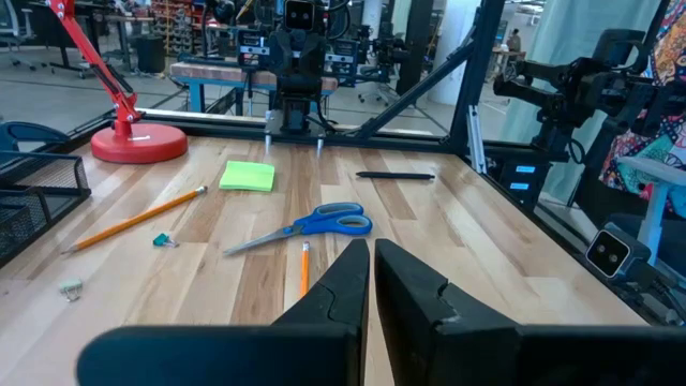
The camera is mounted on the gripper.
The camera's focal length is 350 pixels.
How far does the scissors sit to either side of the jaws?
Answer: 0.022 metres left
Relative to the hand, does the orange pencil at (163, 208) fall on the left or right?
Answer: left
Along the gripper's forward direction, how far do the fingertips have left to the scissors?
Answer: about 0.316 metres
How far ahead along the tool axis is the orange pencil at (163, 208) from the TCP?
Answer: about 0.305 metres
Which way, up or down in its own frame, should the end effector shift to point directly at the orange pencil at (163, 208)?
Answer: down
